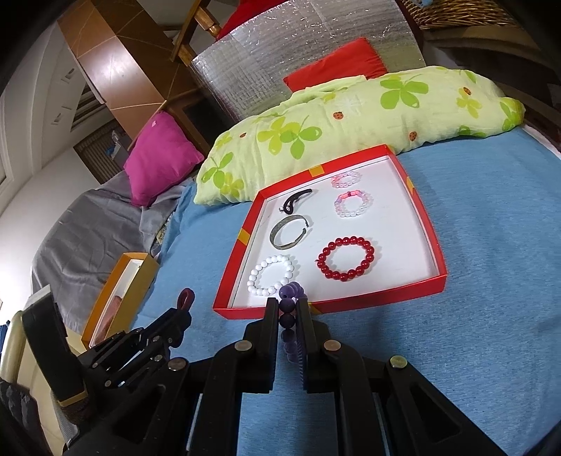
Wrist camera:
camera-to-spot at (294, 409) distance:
16 centimeters.
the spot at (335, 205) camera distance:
30 centimeters.
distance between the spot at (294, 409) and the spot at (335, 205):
26 centimeters.
